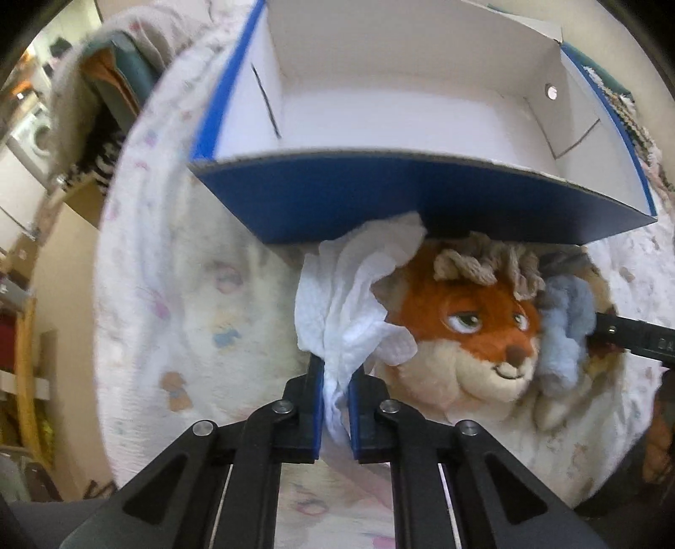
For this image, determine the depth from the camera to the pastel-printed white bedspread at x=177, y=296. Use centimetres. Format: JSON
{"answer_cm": 17.5}
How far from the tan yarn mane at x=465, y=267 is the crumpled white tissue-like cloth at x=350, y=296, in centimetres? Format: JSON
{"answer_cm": 6.6}
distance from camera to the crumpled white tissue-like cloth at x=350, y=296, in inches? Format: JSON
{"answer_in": 4.7}
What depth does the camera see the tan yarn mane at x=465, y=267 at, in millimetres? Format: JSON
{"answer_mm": 128}
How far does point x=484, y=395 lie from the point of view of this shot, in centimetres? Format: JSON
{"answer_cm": 12.0}
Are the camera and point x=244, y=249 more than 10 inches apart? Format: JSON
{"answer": false}
